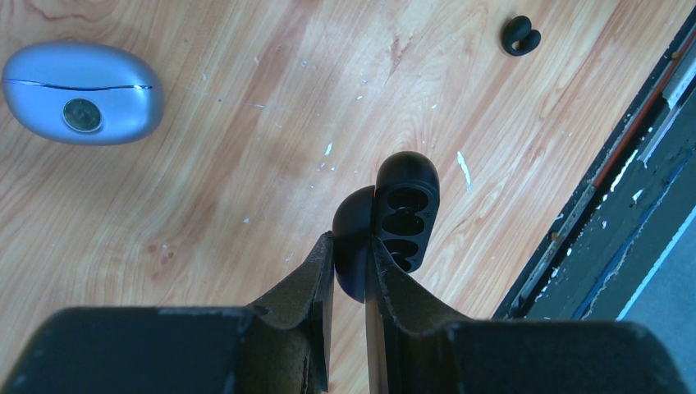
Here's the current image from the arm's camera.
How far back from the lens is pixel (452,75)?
Depth: 9.5 inches.
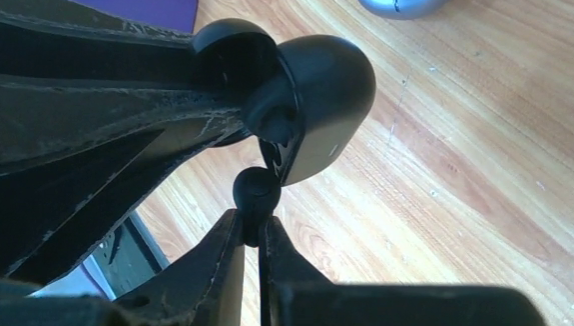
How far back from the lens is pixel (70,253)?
Depth: 4.4 inches.
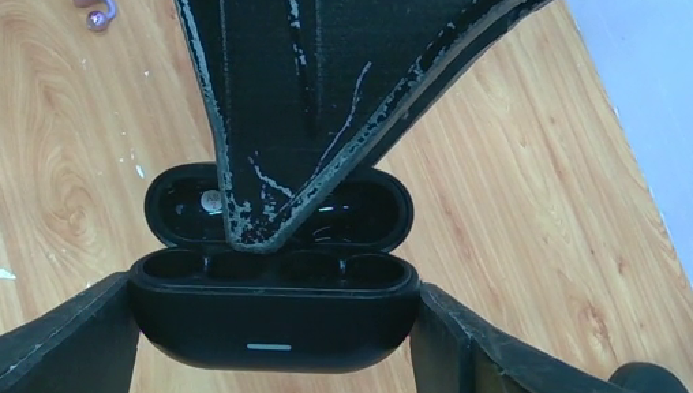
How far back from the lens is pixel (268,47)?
Depth: 4.4 inches.
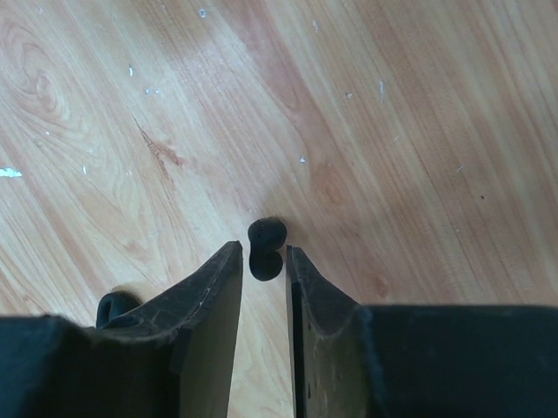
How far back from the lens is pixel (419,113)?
Depth: 5.4 inches.
